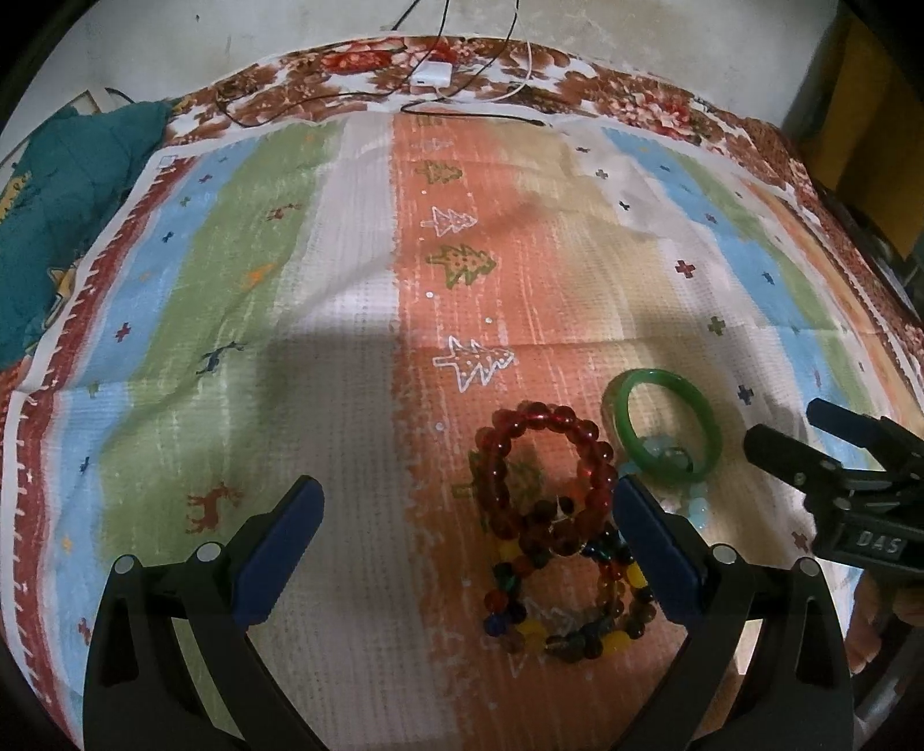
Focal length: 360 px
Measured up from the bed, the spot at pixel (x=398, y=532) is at 0 mm.
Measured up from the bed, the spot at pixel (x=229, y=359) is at 17 mm.
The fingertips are 26 mm off the bed.
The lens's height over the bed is 157 mm.
